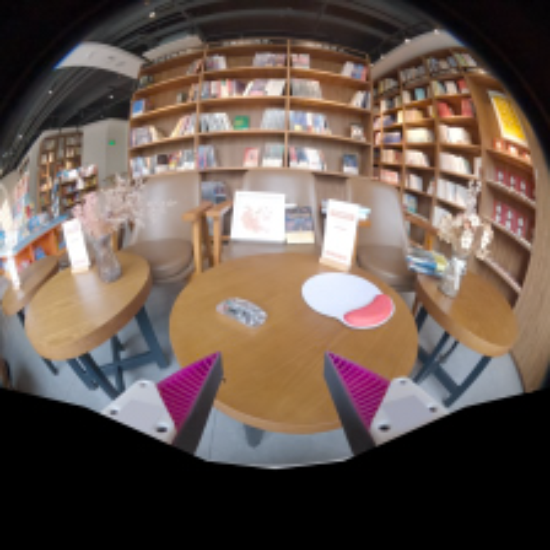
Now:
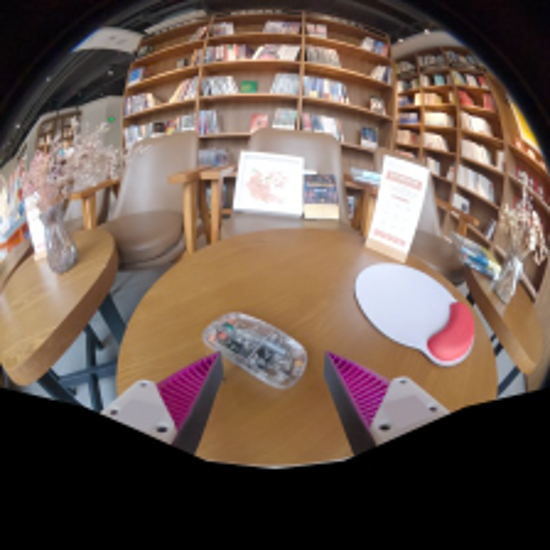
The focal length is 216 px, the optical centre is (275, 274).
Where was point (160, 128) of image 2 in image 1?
[164, 161]
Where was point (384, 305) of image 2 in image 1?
[319, 296]
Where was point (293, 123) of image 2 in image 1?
[281, 157]
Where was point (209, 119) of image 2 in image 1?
[208, 153]
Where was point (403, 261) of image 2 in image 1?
[346, 270]
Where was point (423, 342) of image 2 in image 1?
[341, 315]
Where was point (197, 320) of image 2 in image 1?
[212, 303]
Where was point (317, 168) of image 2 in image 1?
[297, 201]
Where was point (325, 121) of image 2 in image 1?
[309, 153]
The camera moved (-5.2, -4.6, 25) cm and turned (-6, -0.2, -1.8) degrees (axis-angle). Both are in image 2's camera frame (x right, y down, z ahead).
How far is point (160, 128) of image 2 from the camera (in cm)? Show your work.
Match in image 1: (164, 161)
Lens distortion: too large to triangulate
Depth by eye ≈ 149.0 cm
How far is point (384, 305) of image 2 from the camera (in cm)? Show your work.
Match in image 1: (319, 296)
Lens distortion: too large to triangulate
Depth by eye ≈ 29.7 cm
